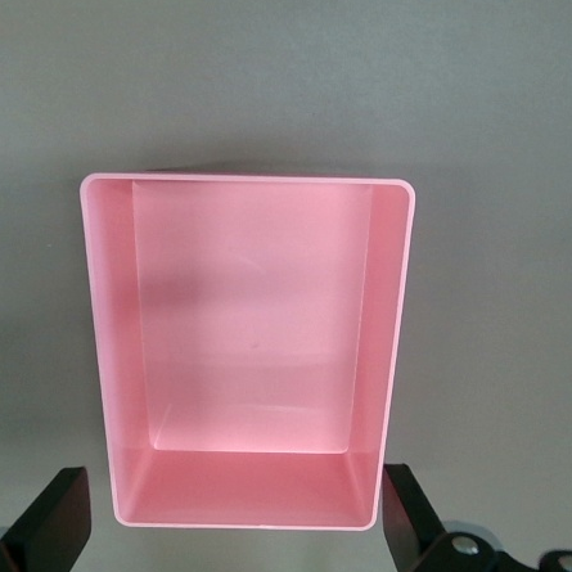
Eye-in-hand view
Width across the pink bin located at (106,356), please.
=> About 24.1 cm, judging by the image.
